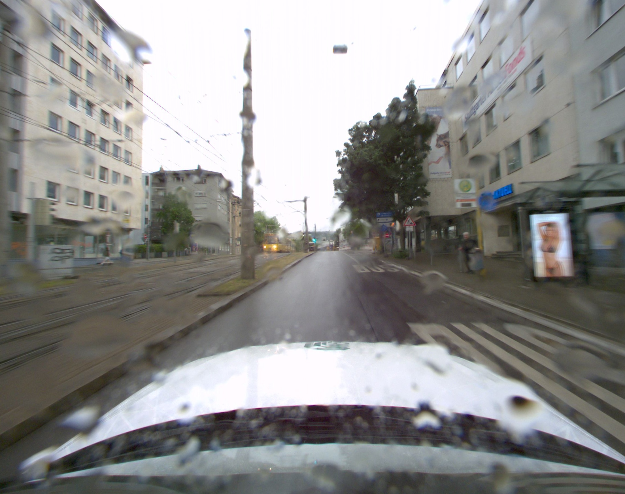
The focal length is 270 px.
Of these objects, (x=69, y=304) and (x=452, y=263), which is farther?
(x=452, y=263)

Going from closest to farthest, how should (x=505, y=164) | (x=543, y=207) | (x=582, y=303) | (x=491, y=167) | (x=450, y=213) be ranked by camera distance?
1. (x=582, y=303)
2. (x=543, y=207)
3. (x=505, y=164)
4. (x=491, y=167)
5. (x=450, y=213)

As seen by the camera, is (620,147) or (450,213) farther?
(450,213)

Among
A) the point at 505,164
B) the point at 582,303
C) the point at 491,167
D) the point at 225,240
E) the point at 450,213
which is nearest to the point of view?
the point at 582,303

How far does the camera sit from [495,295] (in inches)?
246

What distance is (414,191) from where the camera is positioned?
20.3m

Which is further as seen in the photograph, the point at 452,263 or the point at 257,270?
the point at 452,263

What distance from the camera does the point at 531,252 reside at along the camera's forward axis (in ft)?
23.3

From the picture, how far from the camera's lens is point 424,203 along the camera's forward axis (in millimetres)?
20538

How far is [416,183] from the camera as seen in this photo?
60.8 feet

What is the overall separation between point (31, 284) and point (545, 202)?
17.4 meters

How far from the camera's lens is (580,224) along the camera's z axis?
6.96m

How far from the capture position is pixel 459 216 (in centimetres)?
2239

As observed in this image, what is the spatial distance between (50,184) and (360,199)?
959 inches

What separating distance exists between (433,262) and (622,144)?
27.9 ft

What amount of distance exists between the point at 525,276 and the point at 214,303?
8054mm

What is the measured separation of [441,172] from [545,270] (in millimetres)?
16706

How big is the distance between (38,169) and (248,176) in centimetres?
2113

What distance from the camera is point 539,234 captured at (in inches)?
280

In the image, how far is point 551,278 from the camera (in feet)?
23.1

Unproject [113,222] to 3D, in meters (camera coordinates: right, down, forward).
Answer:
(-19.93, -2.48, 28.29)

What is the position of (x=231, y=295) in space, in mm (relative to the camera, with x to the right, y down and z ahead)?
(-2009, 1197, 7009)

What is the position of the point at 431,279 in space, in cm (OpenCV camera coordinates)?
(444, 117, 1005)
